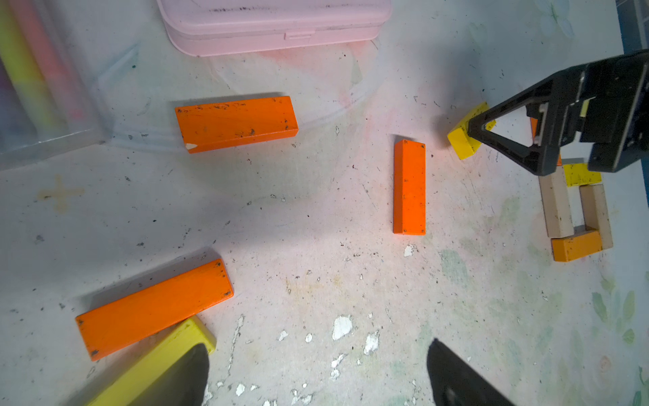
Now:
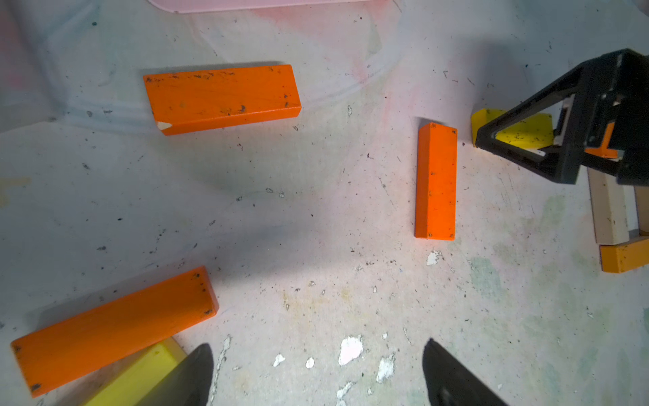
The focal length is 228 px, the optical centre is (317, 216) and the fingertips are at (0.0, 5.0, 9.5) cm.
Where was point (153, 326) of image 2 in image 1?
[185, 305]
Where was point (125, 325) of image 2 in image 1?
[162, 304]
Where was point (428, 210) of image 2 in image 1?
[402, 210]
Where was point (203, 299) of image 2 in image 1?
[224, 283]
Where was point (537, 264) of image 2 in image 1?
[498, 255]
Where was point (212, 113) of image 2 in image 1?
[228, 136]
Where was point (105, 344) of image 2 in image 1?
[146, 319]
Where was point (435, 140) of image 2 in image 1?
[407, 153]
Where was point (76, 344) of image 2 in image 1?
[125, 319]
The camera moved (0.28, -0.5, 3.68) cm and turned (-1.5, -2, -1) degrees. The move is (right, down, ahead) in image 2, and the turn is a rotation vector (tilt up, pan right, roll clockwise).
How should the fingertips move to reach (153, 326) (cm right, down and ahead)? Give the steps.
Match in image 1: (185, 305)
Lens distortion: small
Without the rotation = (185, 305) rotated by (1.5, 2, 1) degrees = (195, 294)
Disparity in x = 195 - 153 = 42 px
Pixels from centre = 195 - 317 = -122 px
Depth = (focal length * move right - pixels from centre * move ahead) / disparity = (228 * 0.28 - (-122) * 3.68) / 42 = (63.84 - (-448.96)) / 42 = 512.8 / 42 = 12.2 cm
Right of the camera ~ -8.7 cm
Down from the camera ~ 5.5 cm
From the fingertips = (right, down, depth) - fingertips = (-8.7, 5.5, 12.2) - (0.0, 5.0, 9.5) = (-8.7, 0.5, 2.7) cm
Between the fingers? no
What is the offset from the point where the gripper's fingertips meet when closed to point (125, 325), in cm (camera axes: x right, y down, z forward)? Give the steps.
Match in image 1: (162, 304)
Lens distortion: small
Without the rotation = (162, 304) rotated by (1.5, 2, 1) degrees = (173, 293)
Disparity in x = 173 - 125 = 48 px
Pixels from centre = 173 - 317 = -144 px
Depth = (focal length * move right - pixels from centre * move ahead) / disparity = (228 * 0.28 - (-144) * 3.68) / 48 = (63.84 - (-529.92)) / 48 = 593.76 / 48 = 12.4 cm
Right of the camera ~ -10.5 cm
Down from the camera ~ 5.5 cm
From the fingertips = (right, down, depth) - fingertips = (-10.5, 5.5, 12.4) - (0.0, 5.0, 9.5) = (-10.5, 0.5, 2.9) cm
Between the fingers? no
